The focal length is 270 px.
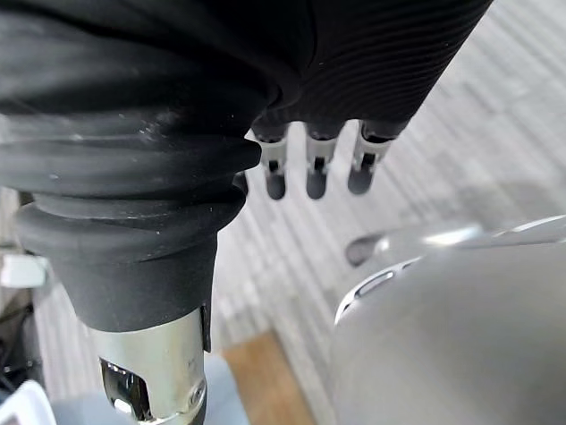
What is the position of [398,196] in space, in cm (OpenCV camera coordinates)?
(24.3, -3.3, 57.8)

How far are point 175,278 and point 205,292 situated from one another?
0.014 meters

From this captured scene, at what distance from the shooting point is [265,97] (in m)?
0.065

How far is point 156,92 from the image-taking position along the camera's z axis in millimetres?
46

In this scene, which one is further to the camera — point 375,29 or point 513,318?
point 513,318

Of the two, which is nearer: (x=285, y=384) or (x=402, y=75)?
(x=402, y=75)

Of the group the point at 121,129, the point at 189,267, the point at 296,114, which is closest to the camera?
the point at 121,129

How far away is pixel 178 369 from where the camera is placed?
8.2 centimetres

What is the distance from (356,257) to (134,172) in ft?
1.914

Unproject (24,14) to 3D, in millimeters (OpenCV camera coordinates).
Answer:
(-38, -29, 38)

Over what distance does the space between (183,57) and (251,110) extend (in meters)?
0.021

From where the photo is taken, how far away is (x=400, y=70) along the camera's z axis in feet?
0.273

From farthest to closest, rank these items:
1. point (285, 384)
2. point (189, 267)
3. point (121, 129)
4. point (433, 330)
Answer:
point (285, 384) > point (433, 330) > point (189, 267) > point (121, 129)

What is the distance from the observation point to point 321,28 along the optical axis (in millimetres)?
63

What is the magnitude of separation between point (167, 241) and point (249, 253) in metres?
0.672

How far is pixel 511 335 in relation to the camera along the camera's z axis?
0.130 meters

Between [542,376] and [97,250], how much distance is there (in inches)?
8.83

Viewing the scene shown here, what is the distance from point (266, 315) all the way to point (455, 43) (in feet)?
2.262

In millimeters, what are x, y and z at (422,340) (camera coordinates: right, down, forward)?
(87, 80, 168)

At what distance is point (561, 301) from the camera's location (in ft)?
0.416

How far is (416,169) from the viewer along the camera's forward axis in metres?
0.571

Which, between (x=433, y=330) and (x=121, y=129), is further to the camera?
(x=433, y=330)

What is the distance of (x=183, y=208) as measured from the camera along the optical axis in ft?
0.205
